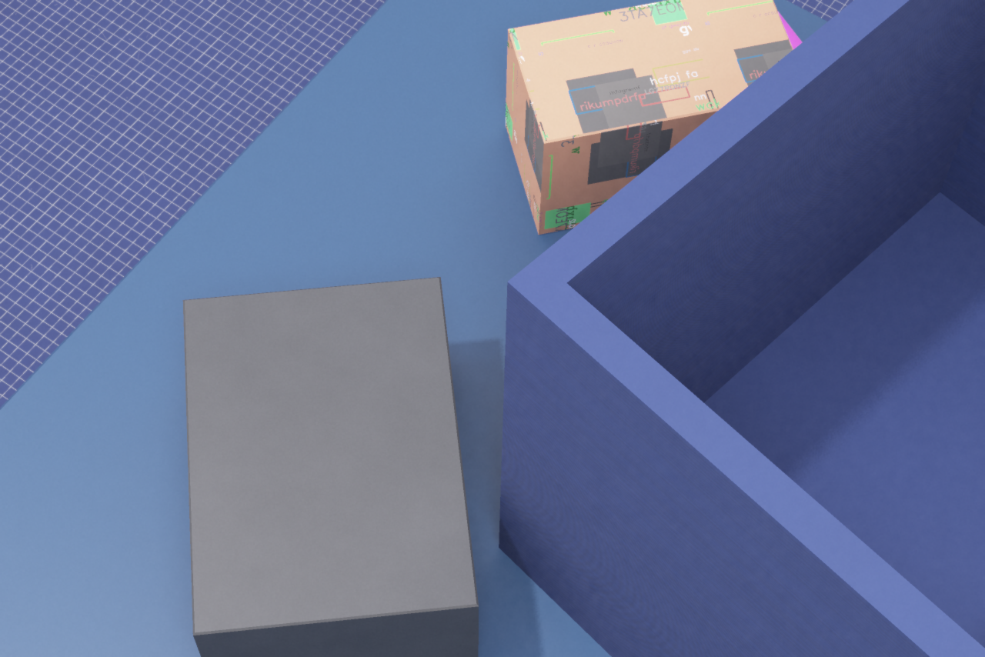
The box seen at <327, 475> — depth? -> The camera is separated from the box seen at <327, 475> by 72.6 centimeters.
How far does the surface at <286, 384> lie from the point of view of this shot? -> Relative to the camera, the surface at <286, 384> sits at a depth of 74.7 centimeters.
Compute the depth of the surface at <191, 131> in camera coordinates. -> The camera is separated from the surface at <191, 131> by 175.8 centimeters.
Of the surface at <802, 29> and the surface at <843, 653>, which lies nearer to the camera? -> Out of the surface at <802, 29> and the surface at <843, 653>, closest to the camera is the surface at <843, 653>.
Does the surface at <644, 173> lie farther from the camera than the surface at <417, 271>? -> no
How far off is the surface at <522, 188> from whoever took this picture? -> The z-distance from the camera to the surface at <522, 188> is 88.3 centimeters.
